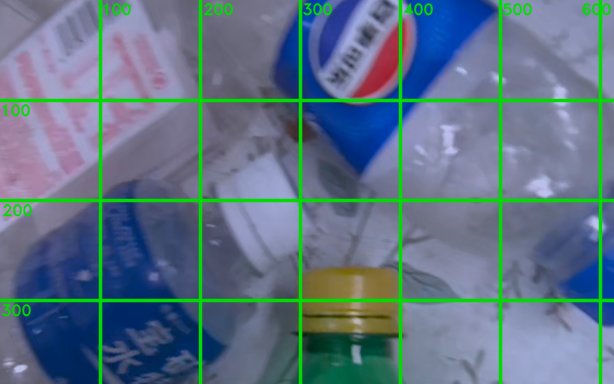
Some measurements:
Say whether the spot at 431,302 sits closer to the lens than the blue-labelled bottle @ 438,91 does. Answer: no
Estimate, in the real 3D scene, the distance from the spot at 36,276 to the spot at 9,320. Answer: 16 millimeters
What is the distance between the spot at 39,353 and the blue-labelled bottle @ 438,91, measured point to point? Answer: 126 millimeters
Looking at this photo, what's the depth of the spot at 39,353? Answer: 131 millimeters
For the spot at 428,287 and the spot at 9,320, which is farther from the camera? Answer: the spot at 428,287
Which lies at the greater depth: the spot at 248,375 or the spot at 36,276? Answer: the spot at 248,375
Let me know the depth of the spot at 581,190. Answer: 134 millimeters
